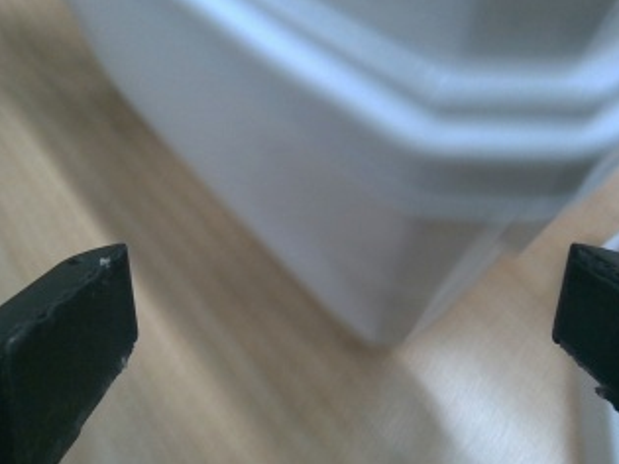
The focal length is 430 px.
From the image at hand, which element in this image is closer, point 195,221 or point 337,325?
point 337,325

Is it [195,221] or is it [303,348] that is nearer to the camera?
[303,348]

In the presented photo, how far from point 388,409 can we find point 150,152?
16.4 cm

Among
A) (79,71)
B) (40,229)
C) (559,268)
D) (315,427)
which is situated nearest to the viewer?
(315,427)

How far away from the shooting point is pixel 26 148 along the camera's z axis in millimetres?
223

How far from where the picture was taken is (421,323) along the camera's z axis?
0.159 m

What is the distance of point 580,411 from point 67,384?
0.528ft

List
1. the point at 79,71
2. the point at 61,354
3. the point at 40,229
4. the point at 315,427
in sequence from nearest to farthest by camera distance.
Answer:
1. the point at 61,354
2. the point at 315,427
3. the point at 40,229
4. the point at 79,71

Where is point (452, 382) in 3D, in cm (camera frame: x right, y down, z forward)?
(5.2, 5.5, 15.5)

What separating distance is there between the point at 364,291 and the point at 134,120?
0.163 meters

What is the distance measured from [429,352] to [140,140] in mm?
173

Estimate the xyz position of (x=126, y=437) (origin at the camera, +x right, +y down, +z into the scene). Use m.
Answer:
(-0.065, 0.074, 0.152)

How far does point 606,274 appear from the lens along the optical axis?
7.5 cm

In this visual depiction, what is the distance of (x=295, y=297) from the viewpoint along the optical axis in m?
0.174

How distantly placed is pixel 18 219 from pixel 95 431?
110 millimetres

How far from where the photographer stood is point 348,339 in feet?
0.542

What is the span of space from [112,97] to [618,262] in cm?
24.6

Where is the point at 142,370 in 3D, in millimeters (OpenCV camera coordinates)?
(-64, 53, 163)

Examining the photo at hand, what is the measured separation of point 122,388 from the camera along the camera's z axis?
0.525 ft

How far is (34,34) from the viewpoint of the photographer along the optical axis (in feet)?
0.892

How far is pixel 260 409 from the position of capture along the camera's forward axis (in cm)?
15.4

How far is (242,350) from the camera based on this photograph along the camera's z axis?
165 millimetres

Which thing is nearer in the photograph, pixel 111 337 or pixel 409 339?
pixel 111 337
